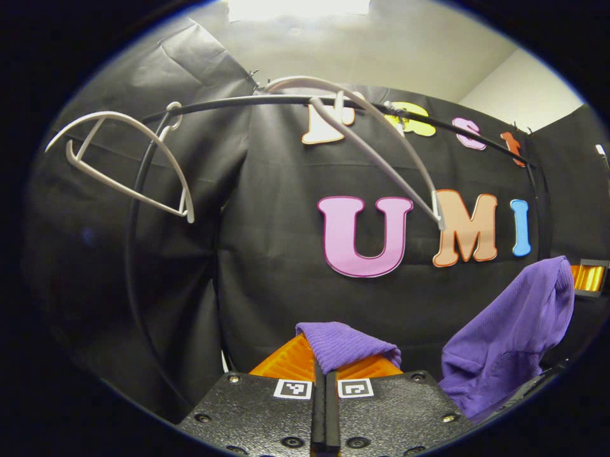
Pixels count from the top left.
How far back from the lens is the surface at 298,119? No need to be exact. 71 cm
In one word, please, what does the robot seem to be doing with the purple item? Hanging
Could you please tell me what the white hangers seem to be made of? Plastic
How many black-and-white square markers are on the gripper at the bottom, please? Two markers
